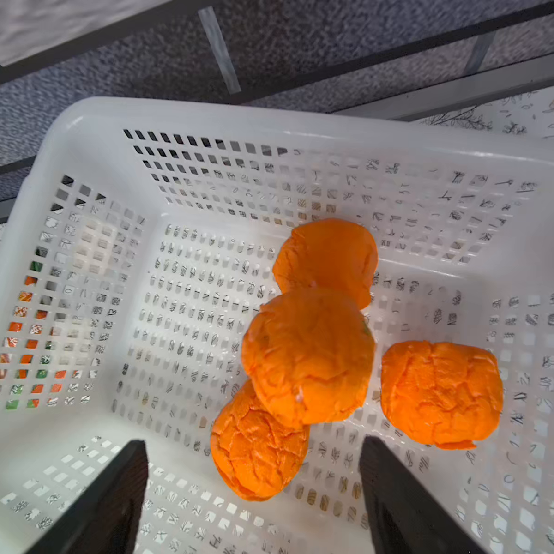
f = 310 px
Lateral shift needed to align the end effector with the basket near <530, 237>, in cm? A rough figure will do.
That's 16 centimeters right.
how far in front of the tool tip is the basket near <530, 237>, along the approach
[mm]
Around 107 millimeters to go.
